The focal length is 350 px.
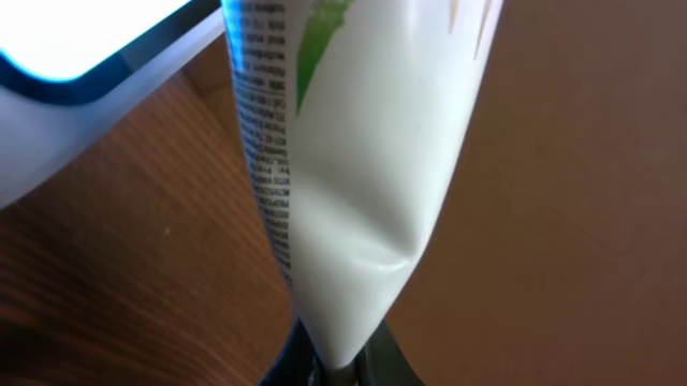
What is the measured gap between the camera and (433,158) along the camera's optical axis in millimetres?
68

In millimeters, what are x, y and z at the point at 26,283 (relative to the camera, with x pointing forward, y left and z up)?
(118, 108, -32)

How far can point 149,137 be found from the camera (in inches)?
7.01

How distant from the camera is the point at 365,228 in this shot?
6.8cm

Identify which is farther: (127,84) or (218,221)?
(218,221)

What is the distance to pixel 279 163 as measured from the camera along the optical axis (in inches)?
2.52

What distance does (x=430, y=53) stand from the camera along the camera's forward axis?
0.060 meters

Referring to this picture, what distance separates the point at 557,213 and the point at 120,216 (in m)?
0.302

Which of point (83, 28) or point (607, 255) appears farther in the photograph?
point (607, 255)

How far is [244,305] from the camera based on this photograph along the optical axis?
0.708 feet

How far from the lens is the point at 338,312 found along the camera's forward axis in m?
0.067

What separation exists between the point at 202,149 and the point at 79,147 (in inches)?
4.56

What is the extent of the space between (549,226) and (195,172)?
277 millimetres

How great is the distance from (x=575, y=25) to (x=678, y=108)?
0.091m

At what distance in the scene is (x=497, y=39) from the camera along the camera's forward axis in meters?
0.198

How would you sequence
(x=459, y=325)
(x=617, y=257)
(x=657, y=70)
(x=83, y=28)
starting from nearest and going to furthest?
1. (x=83, y=28)
2. (x=657, y=70)
3. (x=617, y=257)
4. (x=459, y=325)

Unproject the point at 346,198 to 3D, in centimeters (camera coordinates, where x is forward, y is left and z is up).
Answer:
(6.6, -0.1, -0.1)

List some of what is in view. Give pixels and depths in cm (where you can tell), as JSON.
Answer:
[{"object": "tube", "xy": [354, 161], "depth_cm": 6.3}, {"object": "lit scanner window", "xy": [75, 43]}]
